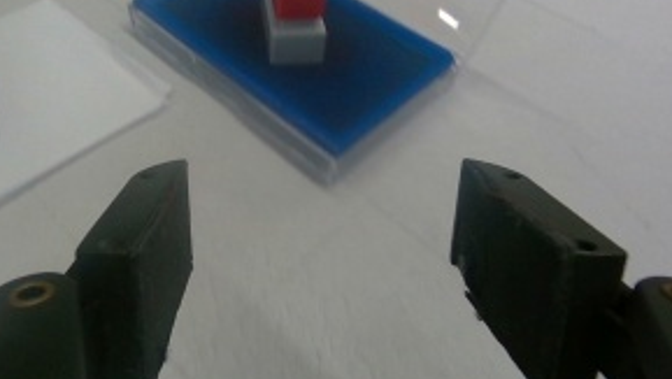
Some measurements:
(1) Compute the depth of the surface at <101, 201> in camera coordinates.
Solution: It's 18.2 cm away.
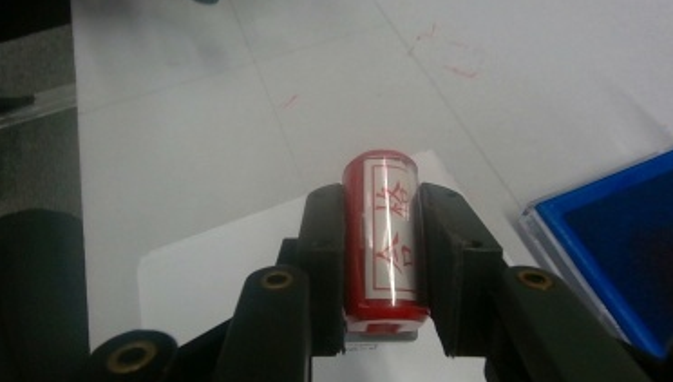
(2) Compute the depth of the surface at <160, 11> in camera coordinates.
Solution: It's 27.5 cm away.
